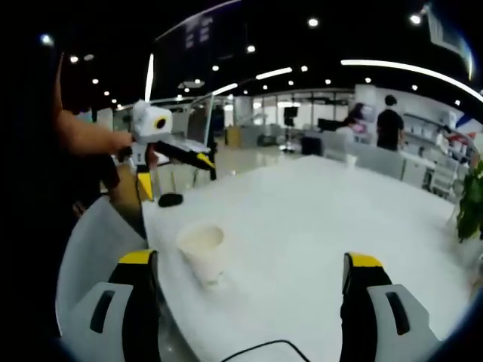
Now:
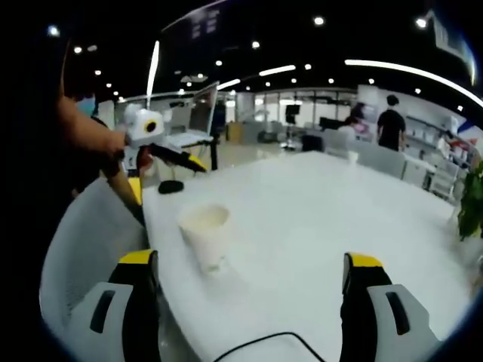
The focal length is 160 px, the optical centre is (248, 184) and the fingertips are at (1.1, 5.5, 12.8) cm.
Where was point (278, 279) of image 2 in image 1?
[276, 289]
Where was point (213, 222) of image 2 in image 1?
[211, 242]
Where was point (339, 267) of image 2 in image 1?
[339, 267]
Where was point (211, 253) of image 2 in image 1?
[210, 271]
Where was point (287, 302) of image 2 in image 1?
[285, 309]
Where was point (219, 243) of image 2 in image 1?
[218, 262]
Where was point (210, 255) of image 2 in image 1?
[208, 273]
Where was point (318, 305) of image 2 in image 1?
[316, 309]
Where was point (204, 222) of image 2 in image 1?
[202, 243]
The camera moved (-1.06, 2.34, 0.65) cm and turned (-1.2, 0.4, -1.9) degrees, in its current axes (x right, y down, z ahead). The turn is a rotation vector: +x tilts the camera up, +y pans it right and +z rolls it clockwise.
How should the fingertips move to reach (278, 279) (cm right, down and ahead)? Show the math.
In image 1: (276, 289)
Lens distortion: too large to triangulate
Estimated depth: about 23.0 cm
Right of the camera: about 5.1 cm
Down from the camera: about 16.0 cm
From the fingertips = (right, down, depth) - fingertips = (5.1, 16.0, 23.0) - (1.1, 5.5, 12.8) = (4.0, 10.5, 10.2) cm
Would the fingertips close on that exact spot? no
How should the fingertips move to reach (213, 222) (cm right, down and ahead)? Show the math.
In image 1: (211, 242)
Lens distortion: too large to triangulate
Estimated depth: about 23.8 cm
Right of the camera: about -5.3 cm
Down from the camera: about 5.9 cm
From the fingertips = (right, down, depth) - fingertips = (-5.3, 5.9, 23.8) - (1.1, 5.5, 12.8) = (-6.4, 0.4, 11.0) cm
Would the fingertips close on that exact spot? no
